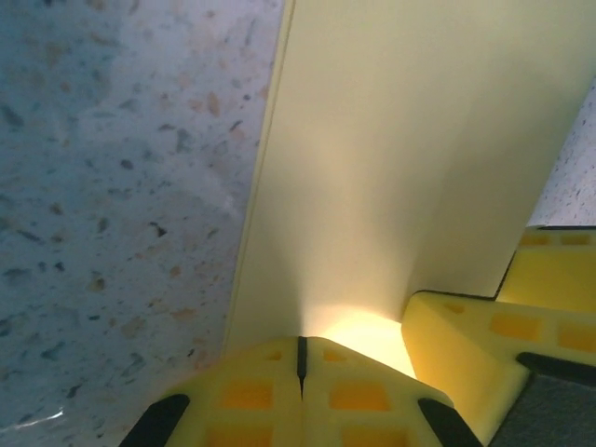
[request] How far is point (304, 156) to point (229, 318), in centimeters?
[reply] 4 centimeters.
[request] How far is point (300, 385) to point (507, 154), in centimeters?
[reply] 10 centimeters.
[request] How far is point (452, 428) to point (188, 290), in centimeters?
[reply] 5 centimeters.
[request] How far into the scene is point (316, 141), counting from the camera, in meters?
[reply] 0.07 meters.
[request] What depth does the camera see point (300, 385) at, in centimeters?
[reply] 7 centimeters.
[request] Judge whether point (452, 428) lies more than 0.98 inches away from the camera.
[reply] Yes.
